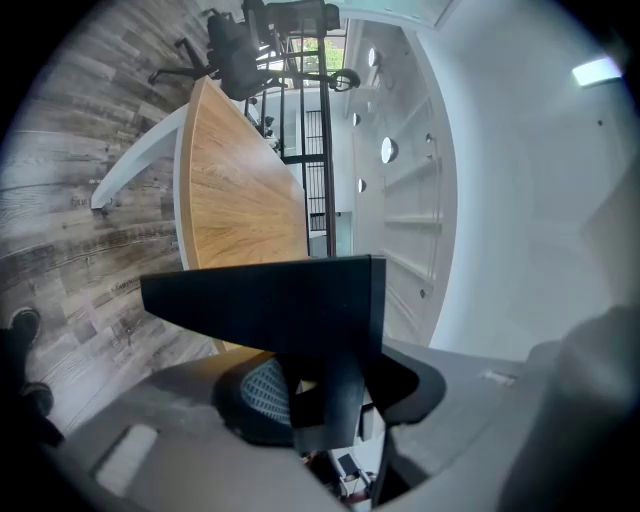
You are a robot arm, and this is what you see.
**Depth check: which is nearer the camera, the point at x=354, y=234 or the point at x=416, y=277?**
point at x=416, y=277

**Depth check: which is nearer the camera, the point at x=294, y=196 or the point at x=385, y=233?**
point at x=294, y=196

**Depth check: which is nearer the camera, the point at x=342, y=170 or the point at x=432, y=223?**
point at x=432, y=223

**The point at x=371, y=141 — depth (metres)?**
4.56

